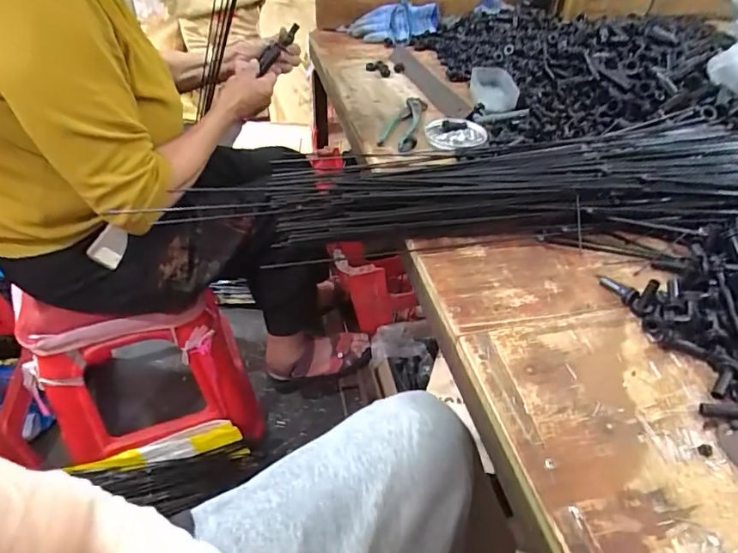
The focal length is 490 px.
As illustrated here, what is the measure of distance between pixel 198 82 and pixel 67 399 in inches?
24.30

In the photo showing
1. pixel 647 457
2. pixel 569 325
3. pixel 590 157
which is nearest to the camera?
pixel 647 457

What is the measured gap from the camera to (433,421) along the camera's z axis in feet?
1.447

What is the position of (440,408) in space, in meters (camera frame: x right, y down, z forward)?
(0.066, 0.122, 0.455)

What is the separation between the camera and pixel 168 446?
1.010m

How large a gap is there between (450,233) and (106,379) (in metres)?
1.065

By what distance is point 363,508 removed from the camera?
0.405 m

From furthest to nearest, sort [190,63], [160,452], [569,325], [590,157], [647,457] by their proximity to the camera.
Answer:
1. [160,452]
2. [190,63]
3. [590,157]
4. [569,325]
5. [647,457]

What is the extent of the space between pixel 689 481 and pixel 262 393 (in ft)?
3.403

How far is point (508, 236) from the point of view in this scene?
0.558 metres

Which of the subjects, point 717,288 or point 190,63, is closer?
point 717,288

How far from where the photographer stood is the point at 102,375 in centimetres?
124.5

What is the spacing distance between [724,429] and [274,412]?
103.0 cm

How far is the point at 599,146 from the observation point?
1.995 feet

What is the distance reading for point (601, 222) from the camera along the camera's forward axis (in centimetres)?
56.2

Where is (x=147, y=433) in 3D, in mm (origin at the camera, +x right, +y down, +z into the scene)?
(-445, 315, 990)

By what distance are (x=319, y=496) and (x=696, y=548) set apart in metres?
0.270

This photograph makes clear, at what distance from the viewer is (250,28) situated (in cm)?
227.8

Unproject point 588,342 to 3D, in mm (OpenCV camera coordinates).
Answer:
(203, 61, 454)

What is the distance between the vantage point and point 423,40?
1.044m

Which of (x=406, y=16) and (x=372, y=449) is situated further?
(x=406, y=16)

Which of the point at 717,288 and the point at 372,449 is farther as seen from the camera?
the point at 717,288

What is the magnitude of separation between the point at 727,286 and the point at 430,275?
290mm
